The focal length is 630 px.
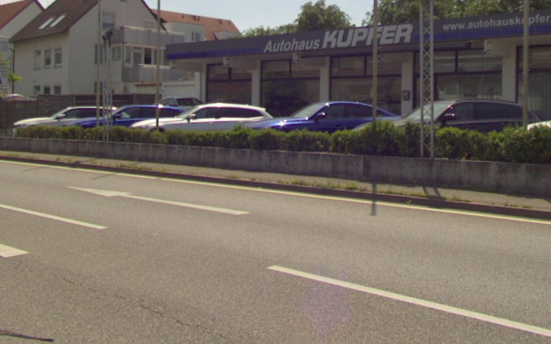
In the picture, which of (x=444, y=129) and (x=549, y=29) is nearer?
(x=444, y=129)

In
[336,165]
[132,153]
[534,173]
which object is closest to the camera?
[534,173]

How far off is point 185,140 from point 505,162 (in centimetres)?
806

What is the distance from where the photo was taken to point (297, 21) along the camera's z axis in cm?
5610

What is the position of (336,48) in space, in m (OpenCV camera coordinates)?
(2.31, -4.57, 23.75)

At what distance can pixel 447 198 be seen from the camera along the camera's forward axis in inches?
360

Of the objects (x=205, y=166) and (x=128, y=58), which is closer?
(x=205, y=166)

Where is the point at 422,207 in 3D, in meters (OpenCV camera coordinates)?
(2.14, 0.48, 9.25)

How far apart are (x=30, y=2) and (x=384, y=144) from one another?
210 ft

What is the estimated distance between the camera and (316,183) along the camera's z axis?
10.8m

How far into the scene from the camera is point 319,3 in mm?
56553

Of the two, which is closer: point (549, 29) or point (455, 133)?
point (455, 133)

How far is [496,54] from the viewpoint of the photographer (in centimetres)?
2087

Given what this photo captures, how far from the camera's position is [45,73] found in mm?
49463

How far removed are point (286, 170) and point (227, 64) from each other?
15.9 m

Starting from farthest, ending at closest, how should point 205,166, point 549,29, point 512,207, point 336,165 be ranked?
point 549,29 > point 205,166 > point 336,165 > point 512,207

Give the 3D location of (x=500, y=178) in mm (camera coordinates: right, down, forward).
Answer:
(3499, 90, 9928)

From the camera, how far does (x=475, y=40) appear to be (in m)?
20.7

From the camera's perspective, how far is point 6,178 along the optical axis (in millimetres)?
14131

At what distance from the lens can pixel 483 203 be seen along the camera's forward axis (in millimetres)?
8803

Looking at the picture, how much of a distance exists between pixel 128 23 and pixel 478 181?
144ft

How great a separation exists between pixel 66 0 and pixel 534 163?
52.6 meters

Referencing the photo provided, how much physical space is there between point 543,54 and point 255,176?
44.9 ft
